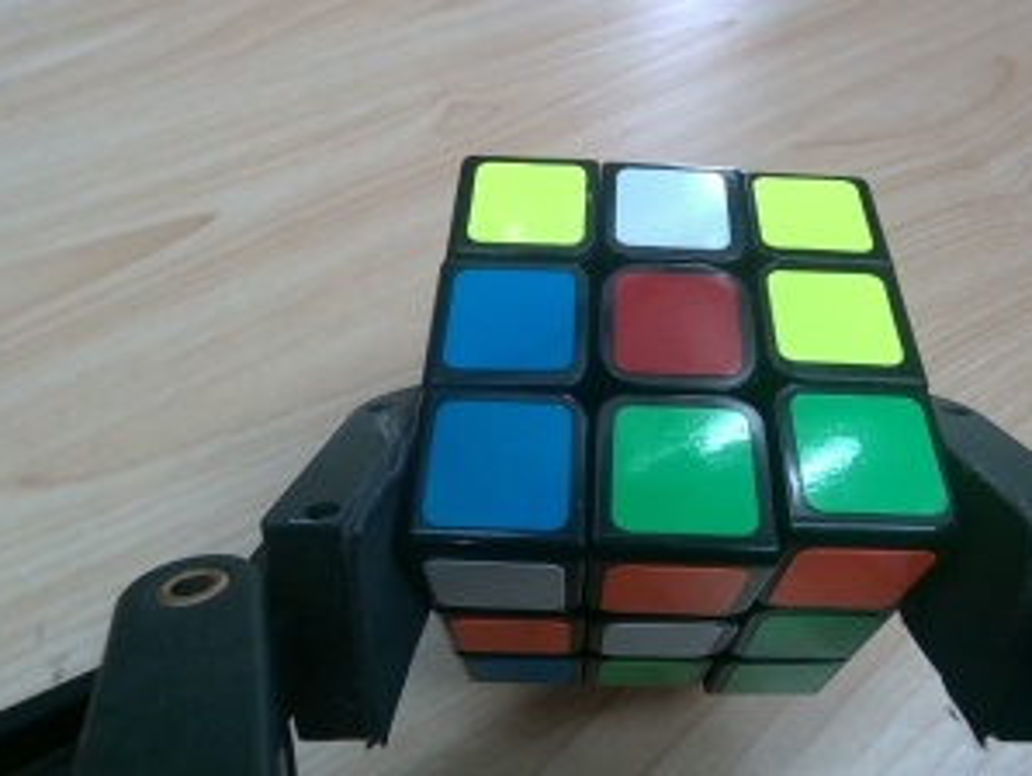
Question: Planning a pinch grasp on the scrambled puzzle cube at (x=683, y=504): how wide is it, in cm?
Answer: 5.6

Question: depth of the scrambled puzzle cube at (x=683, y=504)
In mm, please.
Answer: 78

